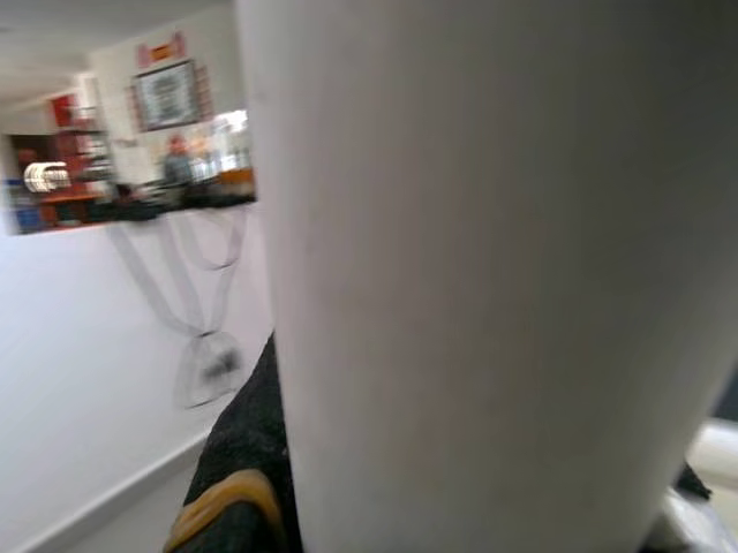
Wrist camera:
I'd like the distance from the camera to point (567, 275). 45 mm.
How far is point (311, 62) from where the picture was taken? 43 mm.
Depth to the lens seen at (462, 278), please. 47 mm.
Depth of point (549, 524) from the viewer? 59 mm.
